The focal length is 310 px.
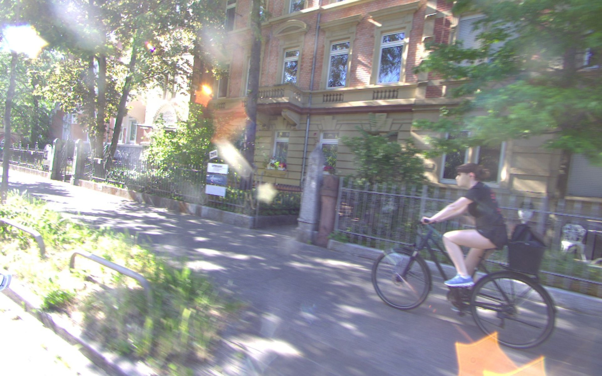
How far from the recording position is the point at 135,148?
22510 mm

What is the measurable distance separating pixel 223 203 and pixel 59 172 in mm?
11959

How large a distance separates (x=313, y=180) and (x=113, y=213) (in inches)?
211

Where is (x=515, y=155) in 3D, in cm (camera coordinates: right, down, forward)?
(646, -120, 937)

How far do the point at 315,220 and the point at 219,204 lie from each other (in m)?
3.32

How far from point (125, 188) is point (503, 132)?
11583 millimetres

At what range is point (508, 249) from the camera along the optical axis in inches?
117

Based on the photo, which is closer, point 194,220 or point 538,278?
point 538,278

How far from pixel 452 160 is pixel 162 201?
43.7 feet

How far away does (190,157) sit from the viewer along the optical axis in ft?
36.7

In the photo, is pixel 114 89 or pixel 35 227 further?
pixel 114 89

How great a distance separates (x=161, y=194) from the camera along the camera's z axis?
1011cm

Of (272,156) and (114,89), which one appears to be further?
(272,156)

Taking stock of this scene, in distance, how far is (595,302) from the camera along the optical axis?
4.03 m

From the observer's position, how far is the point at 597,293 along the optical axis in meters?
4.28

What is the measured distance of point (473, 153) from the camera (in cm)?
1003

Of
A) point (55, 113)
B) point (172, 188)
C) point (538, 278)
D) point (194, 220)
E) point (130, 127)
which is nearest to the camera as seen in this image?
point (538, 278)

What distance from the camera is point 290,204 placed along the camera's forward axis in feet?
30.4

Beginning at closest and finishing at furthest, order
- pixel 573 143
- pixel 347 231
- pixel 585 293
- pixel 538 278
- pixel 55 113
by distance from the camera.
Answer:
pixel 538 278
pixel 585 293
pixel 573 143
pixel 347 231
pixel 55 113

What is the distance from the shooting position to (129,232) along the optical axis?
20.1ft

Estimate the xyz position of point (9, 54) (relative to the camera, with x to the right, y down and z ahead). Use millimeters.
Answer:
(-5711, -2660, 6031)

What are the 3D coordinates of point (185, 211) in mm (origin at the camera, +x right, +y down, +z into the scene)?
(-3429, 427, 9050)

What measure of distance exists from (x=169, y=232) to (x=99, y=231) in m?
1.25
